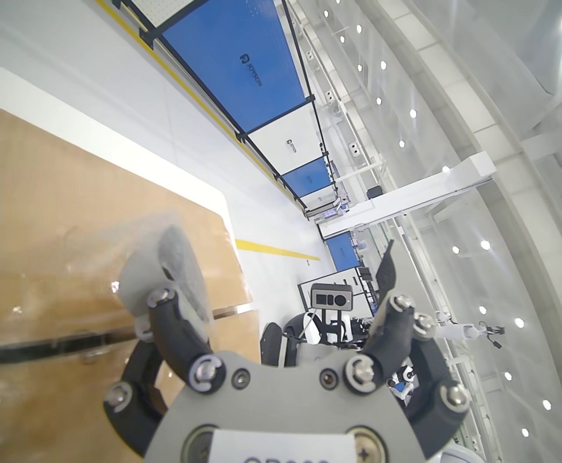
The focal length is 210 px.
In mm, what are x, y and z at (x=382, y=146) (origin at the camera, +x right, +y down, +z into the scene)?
(2718, -2440, 5936)

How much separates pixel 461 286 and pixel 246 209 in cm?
635.6

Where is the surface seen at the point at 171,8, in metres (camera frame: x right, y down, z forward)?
(-0.895, -1.722, 1.470)

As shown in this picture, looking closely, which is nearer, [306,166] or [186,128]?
[186,128]

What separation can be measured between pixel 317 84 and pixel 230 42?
15.981 ft

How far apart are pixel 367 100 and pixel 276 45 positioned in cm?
518.7

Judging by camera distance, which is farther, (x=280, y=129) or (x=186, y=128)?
(x=280, y=129)

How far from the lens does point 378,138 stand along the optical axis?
5.965m

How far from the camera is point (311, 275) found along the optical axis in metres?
4.008

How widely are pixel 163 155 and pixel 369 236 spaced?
650.4 centimetres

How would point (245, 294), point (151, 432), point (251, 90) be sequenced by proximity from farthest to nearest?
point (251, 90) > point (245, 294) > point (151, 432)

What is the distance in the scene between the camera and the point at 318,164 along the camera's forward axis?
413.1 cm

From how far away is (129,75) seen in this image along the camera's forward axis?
1324mm

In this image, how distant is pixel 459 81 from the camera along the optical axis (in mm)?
3922

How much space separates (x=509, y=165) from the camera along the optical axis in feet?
11.688

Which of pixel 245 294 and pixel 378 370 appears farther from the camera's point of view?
pixel 245 294

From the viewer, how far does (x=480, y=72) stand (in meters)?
3.536

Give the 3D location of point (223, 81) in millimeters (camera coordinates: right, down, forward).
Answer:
(-678, -1583, 2147)

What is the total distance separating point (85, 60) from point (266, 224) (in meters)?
2.171

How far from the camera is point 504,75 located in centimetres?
315.3

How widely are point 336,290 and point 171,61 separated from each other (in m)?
2.535

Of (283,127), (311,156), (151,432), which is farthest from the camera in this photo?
(311,156)

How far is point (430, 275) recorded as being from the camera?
19.351 feet
